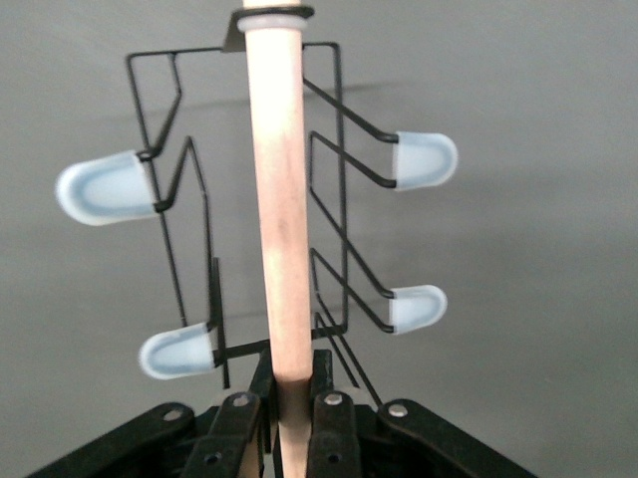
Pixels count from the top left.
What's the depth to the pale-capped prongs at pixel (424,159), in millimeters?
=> Close to 138mm.
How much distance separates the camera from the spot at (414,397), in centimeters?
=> 49.5cm.
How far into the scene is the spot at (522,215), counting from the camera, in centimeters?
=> That's 41.4cm.
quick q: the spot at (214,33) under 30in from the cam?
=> yes
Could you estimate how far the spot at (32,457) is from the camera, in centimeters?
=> It's about 52.3cm away.
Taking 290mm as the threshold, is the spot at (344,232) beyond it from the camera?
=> yes
